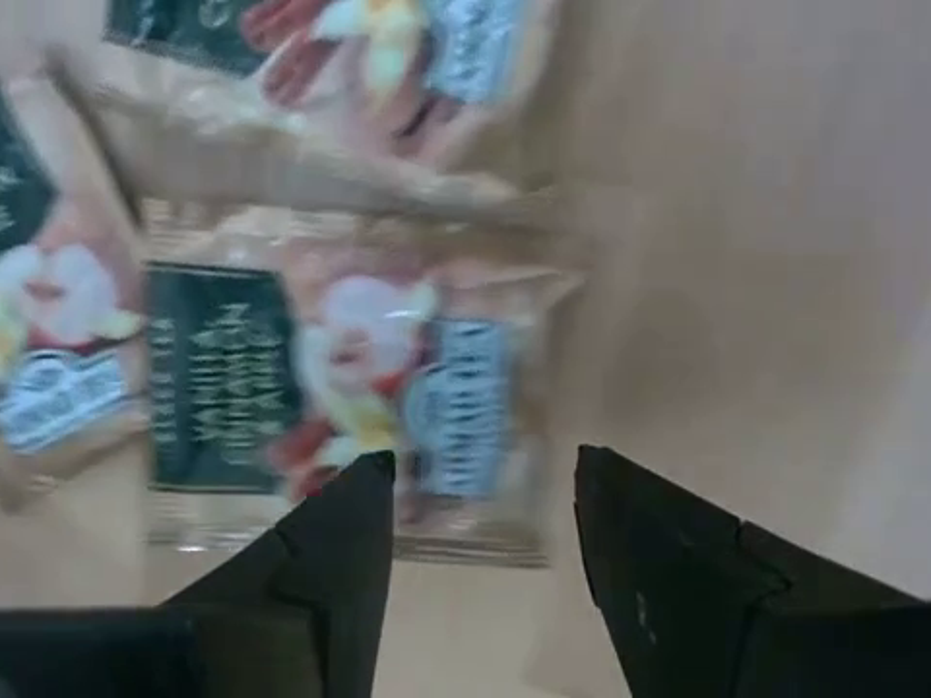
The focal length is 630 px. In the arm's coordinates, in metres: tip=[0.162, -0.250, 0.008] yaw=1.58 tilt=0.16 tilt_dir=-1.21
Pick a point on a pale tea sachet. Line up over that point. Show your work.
Pale tea sachet: pixel (338, 396)
Going straight down, the gripper lands at: (482, 428)
Offset right in the image ≈ -0.028 m
Offset up in the image ≈ 0.005 m
Image right, in the arm's axes = (cos(yaw), sin(yaw)) = (cos(1.58), sin(1.58)) = (-0.009, 1.000)
Image up, in the arm's axes = (-sin(yaw), cos(yaw)) = (-1.000, -0.009)
Move = offset right · image right + offset up · image up = -0.028 · (-0.009, 1.000) + 0.005 · (-1.000, -0.009) = (-0.005, -0.028) m
Goal = tip + move = (0.162, -0.250) + (-0.005, -0.028) = (0.157, -0.278) m
Distance to move = √((-0.005)² + (-0.028)²) = 0.028 m
Lined up before the move (within 0.02 m)? 0.028 ≥ 0.02, so no
